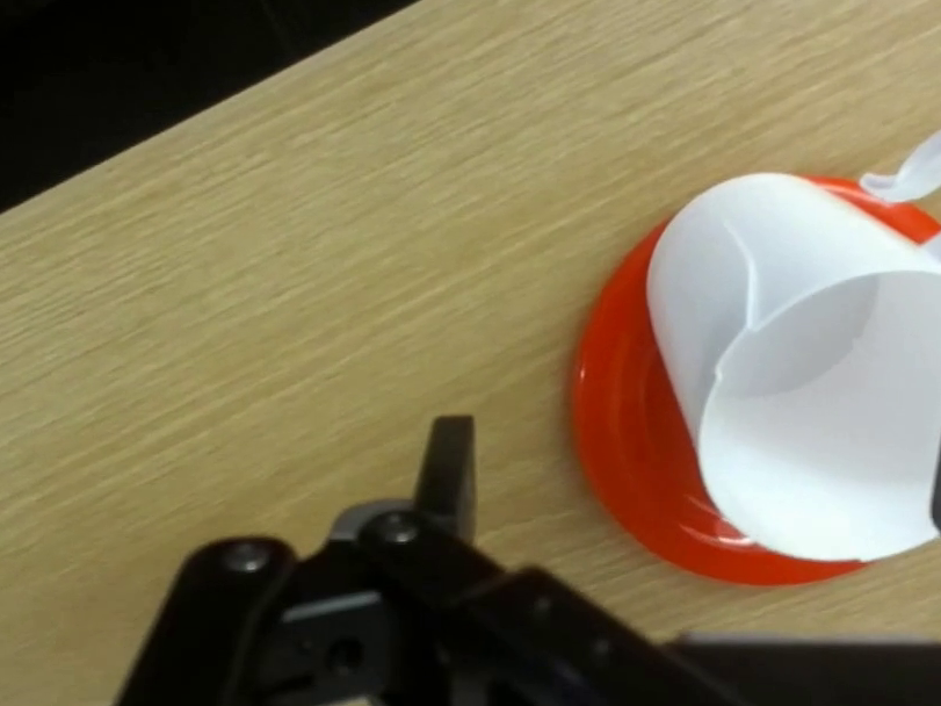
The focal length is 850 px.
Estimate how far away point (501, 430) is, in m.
0.291
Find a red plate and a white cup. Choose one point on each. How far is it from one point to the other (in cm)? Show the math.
Red plate: pixel (637, 455), depth ≈ 28.5 cm
White cup: pixel (838, 339), depth ≈ 26.6 cm
Difference across the image ≈ 7.2 cm
Depth difference = 28.5 − 26.6 = 1.9 cm
Total distance = √(difference across the image² + depth difference²) = √(7.2² + 1.9²) = 7.4 cm
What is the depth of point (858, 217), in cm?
21.0
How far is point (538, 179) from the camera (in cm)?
26.8
